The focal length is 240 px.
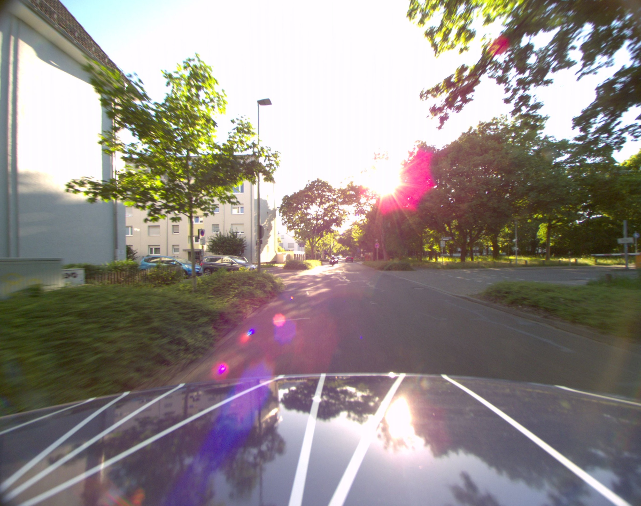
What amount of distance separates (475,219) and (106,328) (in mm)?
24357

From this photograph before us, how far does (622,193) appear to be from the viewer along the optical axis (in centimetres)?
1741

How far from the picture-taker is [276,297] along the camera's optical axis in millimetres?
9507

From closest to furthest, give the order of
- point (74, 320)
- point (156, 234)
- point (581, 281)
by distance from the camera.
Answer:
point (74, 320)
point (581, 281)
point (156, 234)

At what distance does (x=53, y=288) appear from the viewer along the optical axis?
3.79 m

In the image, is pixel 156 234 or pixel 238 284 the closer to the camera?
pixel 238 284

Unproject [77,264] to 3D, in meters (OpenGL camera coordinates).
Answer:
(-10.43, -0.49, -10.26)

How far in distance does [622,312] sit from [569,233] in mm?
38101

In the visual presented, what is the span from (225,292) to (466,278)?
14138 mm

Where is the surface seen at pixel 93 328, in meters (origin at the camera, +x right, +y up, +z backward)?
(-2.87, -0.96, -2.99)

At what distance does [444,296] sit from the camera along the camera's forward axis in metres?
9.76

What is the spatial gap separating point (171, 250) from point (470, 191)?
35.9 metres

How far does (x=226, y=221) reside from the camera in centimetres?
3204

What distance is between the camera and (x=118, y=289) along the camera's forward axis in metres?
8.54

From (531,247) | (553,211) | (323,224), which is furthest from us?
(531,247)

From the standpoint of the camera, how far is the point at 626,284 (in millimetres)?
8441

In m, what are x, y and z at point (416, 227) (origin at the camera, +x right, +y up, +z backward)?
(9.49, 2.52, -23.13)

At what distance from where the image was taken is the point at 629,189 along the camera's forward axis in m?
17.8

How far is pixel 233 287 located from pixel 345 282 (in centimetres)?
785

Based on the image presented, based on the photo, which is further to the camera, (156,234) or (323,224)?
(323,224)

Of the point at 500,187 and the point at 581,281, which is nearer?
the point at 581,281

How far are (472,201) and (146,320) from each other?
23.5 metres

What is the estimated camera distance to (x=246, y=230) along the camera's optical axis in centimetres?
3191
